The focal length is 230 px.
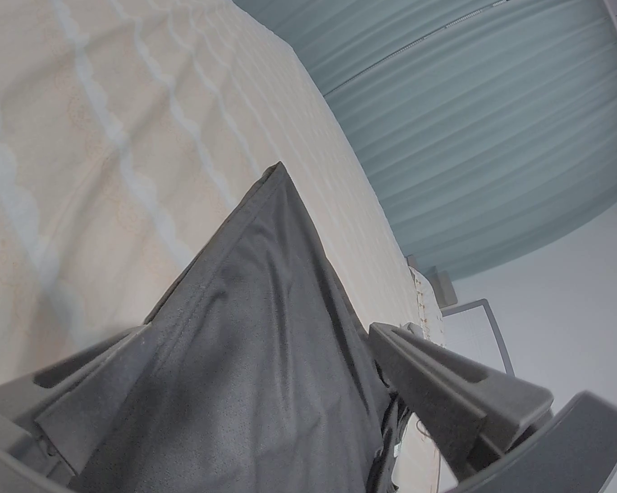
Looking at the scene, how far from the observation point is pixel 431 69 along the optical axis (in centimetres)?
108.4

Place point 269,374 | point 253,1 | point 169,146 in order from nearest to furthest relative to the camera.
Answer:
1. point 169,146
2. point 269,374
3. point 253,1

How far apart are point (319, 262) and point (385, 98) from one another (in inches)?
54.48

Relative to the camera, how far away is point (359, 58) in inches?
44.30

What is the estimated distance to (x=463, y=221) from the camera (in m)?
1.556

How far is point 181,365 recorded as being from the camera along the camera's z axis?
111 mm

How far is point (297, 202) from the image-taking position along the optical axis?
0.904 feet

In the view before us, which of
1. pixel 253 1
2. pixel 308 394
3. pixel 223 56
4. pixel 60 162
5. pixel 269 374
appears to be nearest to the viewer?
pixel 60 162

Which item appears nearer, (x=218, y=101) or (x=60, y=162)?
(x=60, y=162)

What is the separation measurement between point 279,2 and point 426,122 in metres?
1.189

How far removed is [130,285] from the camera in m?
0.101

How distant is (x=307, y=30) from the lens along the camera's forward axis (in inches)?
42.20

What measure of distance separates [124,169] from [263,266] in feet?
0.445

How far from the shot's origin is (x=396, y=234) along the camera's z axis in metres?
1.711

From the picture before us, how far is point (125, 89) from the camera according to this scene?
0.115 m

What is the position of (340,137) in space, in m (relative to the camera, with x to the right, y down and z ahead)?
(0.152, -0.460, 0.941)

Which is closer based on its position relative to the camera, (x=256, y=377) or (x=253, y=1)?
(x=256, y=377)

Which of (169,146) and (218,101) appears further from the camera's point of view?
(218,101)

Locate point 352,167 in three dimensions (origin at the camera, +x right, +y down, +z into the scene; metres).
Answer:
(0.176, -0.301, 0.880)

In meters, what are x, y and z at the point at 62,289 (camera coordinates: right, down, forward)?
(-0.109, 0.024, 0.070)

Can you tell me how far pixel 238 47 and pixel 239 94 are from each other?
180mm

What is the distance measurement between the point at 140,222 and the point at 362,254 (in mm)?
472
